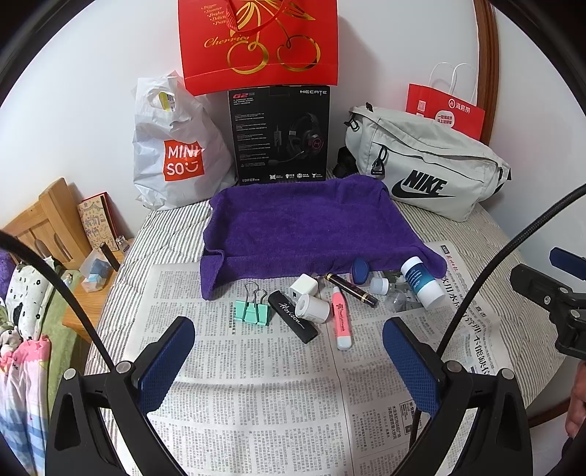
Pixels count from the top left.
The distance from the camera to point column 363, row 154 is 43.6 centimeters.
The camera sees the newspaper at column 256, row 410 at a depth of 18.9 centimeters.
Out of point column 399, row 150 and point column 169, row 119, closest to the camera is point column 169, row 119.
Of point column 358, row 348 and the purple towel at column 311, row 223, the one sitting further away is the purple towel at column 311, row 223.
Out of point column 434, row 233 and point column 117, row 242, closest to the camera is point column 434, row 233.
